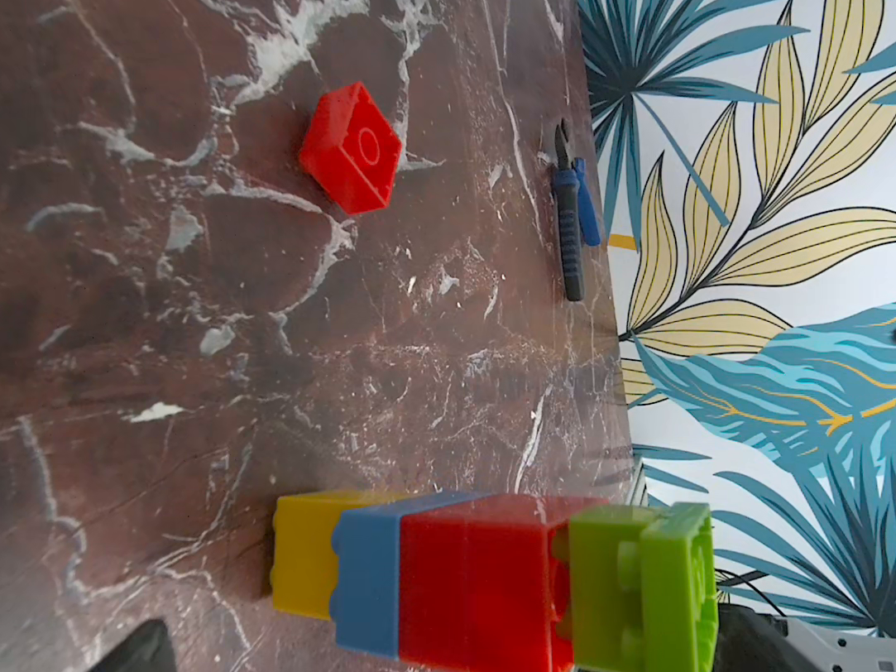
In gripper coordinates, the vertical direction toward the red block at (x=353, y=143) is up.
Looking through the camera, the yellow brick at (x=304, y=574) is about 0.171 m away.
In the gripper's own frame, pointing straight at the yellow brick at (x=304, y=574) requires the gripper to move down.
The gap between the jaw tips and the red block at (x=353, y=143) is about 0.163 m.
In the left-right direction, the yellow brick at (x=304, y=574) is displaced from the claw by 0.045 m to the left.
